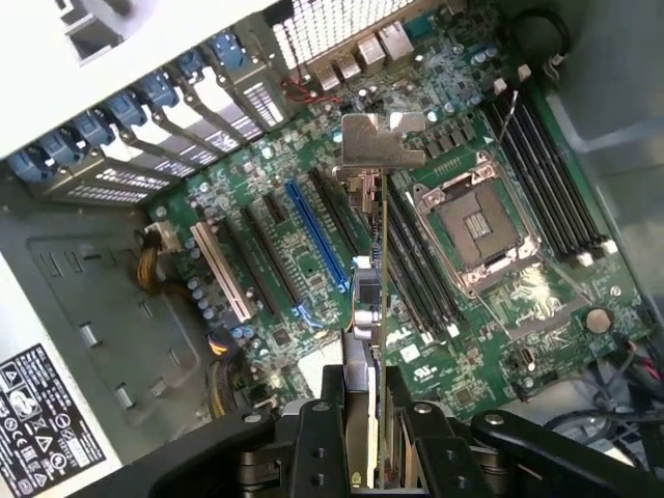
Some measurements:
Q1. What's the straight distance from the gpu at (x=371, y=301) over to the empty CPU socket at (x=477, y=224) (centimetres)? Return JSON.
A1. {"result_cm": 20.7}

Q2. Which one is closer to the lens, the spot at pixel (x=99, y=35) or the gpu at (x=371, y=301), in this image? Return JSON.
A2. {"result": "gpu at (x=371, y=301)"}

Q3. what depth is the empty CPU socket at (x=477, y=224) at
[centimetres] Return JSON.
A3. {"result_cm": 32.2}

